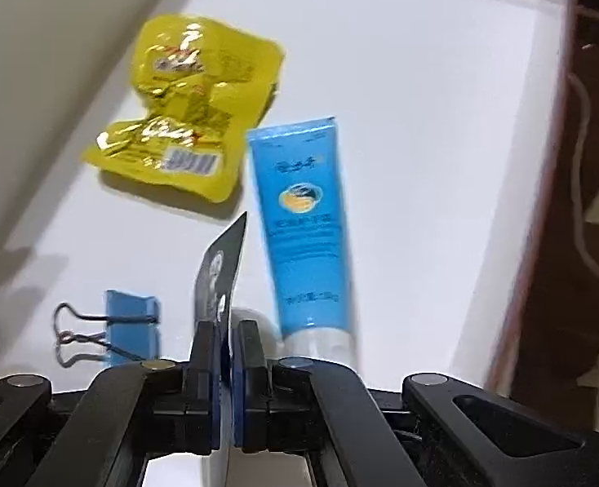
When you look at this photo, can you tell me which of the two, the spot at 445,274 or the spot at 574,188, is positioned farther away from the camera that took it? spot at 574,188
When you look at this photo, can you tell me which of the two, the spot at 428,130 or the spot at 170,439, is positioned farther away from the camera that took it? spot at 428,130
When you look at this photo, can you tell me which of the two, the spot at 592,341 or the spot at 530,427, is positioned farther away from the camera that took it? spot at 592,341
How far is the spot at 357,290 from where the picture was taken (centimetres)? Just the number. 27.5
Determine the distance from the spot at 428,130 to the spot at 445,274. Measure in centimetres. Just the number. 7.9
